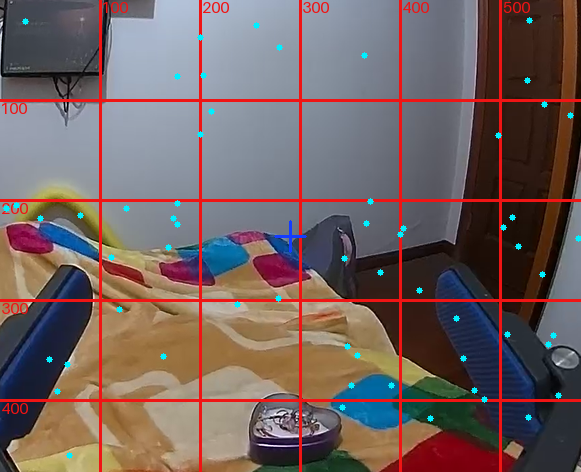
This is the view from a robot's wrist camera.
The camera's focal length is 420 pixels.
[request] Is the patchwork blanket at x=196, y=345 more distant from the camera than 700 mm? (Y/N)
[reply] N.
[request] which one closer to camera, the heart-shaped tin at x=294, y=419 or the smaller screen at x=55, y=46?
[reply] heart-shaped tin
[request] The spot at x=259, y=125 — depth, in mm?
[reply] 1671
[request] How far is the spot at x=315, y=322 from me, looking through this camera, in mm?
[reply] 767
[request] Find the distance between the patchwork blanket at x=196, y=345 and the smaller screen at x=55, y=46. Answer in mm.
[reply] 1192
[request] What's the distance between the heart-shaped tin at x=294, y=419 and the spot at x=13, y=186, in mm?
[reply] 1417
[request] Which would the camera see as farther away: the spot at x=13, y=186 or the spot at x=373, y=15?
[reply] spot at x=373, y=15
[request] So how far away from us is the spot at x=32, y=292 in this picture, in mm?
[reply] 663
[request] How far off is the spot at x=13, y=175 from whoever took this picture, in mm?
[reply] 1310
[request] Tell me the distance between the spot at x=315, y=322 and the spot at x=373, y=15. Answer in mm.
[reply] 1554
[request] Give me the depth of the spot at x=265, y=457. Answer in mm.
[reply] 394
